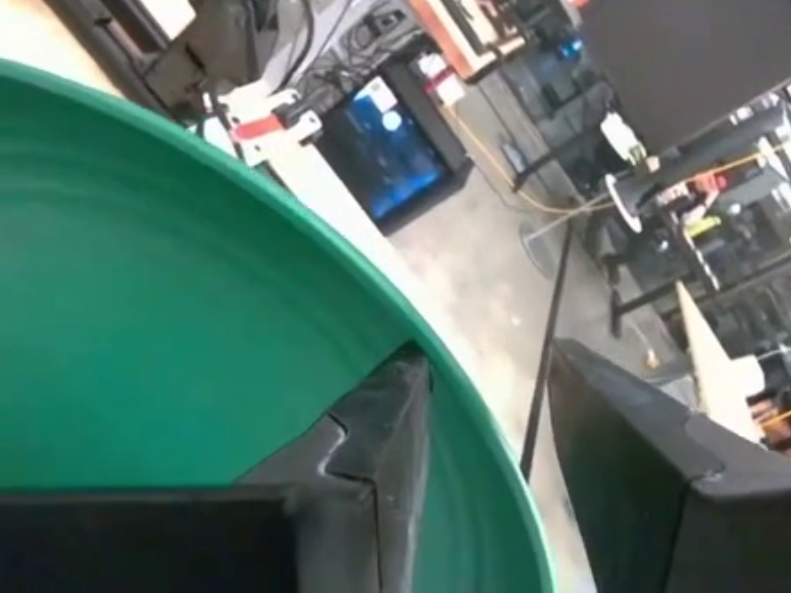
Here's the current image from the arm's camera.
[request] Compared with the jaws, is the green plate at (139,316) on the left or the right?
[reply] left
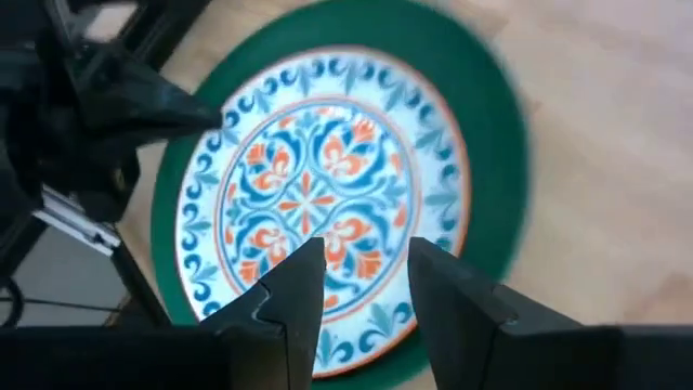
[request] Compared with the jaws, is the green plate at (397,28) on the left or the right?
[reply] right
